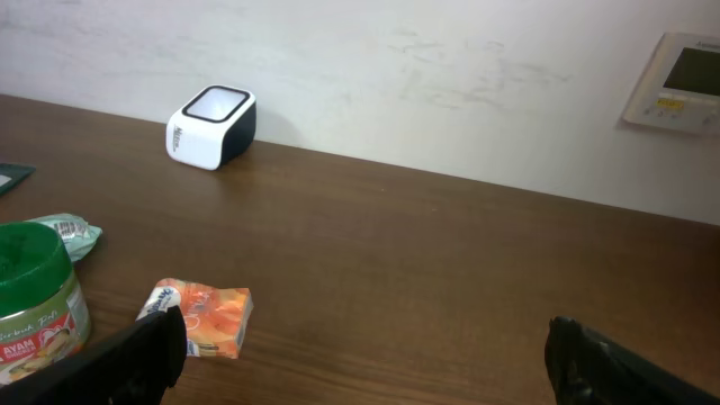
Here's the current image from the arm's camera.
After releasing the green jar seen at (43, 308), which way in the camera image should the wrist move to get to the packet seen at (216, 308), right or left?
Right
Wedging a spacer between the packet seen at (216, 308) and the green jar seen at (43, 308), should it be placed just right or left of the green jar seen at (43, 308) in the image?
Right
